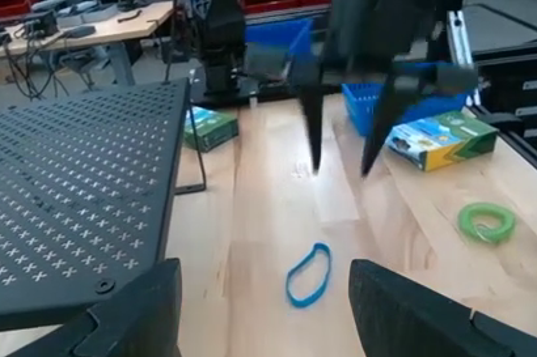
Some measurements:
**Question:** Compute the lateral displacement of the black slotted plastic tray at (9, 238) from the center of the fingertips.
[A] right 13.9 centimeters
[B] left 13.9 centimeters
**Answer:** B

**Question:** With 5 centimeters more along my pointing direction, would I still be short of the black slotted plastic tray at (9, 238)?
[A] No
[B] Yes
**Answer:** B

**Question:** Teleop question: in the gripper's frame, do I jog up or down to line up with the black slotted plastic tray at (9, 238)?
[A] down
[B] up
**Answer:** A

